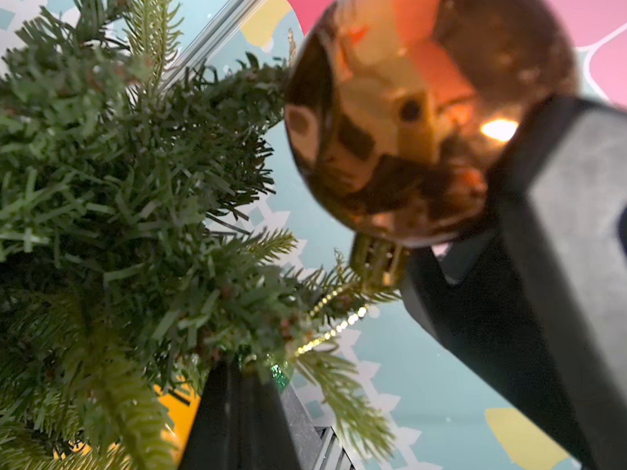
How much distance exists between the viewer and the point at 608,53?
0.564 metres

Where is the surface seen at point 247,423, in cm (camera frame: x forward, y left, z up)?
(7.3, 1.3, -3.3)

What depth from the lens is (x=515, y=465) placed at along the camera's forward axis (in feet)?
2.347

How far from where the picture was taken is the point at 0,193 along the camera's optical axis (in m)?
0.062

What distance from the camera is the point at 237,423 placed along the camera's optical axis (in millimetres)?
72

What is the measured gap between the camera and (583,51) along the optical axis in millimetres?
570

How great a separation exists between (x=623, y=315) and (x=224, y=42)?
0.710 meters

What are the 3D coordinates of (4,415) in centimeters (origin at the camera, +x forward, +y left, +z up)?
(9.9, 9.0, -5.0)

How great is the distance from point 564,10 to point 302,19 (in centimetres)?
36.0

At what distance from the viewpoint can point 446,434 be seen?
2.394 ft

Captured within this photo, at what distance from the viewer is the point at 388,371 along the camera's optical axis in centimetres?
73.1

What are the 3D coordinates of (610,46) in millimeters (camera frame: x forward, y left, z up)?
(562, -374, 233)

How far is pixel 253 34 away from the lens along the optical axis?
0.658 metres

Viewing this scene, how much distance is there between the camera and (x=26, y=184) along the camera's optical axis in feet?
0.211
